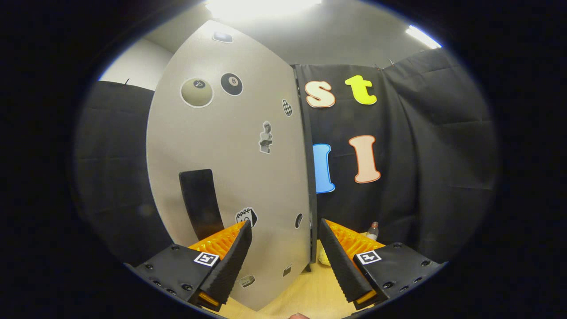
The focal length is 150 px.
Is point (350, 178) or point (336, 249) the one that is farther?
point (350, 178)

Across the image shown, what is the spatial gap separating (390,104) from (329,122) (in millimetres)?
447

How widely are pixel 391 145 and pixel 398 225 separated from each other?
59.0 cm

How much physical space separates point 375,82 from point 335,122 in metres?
0.49

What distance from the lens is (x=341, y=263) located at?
72 mm

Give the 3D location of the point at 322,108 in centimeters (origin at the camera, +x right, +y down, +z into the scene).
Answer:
(20.0, -37.5, 76.7)

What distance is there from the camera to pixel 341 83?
2.424ft

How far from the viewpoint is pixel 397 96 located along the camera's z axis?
2.056 ft

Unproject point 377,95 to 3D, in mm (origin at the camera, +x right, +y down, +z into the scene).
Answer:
(575, -515, 691)

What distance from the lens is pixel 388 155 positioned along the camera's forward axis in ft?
2.25

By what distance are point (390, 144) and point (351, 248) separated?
2.745ft

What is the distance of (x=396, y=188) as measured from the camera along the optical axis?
672 mm

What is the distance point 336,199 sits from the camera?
2.516 ft

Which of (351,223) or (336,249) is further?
(351,223)

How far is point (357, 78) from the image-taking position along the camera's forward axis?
0.71 meters

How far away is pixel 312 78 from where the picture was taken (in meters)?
0.77
